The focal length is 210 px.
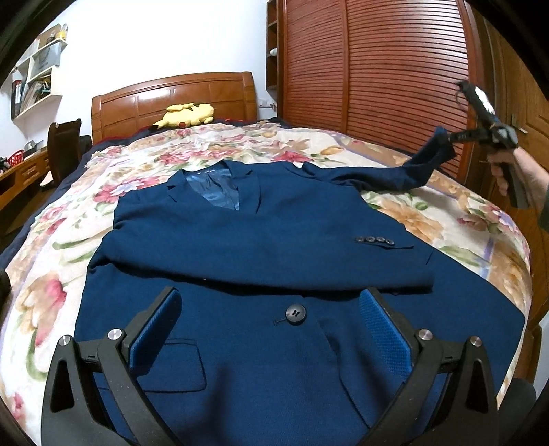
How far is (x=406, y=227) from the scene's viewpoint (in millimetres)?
306

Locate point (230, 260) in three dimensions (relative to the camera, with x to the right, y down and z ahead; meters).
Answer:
(-0.044, 0.032, 0.233)

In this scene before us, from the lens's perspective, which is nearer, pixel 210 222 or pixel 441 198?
pixel 210 222

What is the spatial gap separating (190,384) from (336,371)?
0.370ft

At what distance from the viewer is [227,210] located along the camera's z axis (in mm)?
337

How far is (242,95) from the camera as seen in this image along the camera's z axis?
4.793ft

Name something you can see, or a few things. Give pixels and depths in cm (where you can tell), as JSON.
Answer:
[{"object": "white wall", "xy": [165, 41]}, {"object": "yellow plush", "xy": [189, 115], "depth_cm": 120.6}, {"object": "reddish-brown headboard", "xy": [172, 100], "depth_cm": 123.8}, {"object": "matching slatted wardrobe", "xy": [377, 79], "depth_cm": 65.8}, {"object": "cream blanket", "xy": [456, 220]}]

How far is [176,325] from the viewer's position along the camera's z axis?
0.17 m

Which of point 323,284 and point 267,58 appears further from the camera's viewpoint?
point 267,58

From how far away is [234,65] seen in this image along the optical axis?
132.9 centimetres

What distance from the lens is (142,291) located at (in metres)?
0.20

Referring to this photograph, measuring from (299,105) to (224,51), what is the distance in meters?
0.85

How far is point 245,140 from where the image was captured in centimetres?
87.8

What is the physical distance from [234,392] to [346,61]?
1.23 metres

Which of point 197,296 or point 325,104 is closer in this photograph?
point 197,296

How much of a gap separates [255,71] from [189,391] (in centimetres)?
197.7

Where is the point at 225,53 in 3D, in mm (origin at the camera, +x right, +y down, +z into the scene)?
(-359, -1465, 1250)

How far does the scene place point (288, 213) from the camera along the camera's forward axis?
0.33m
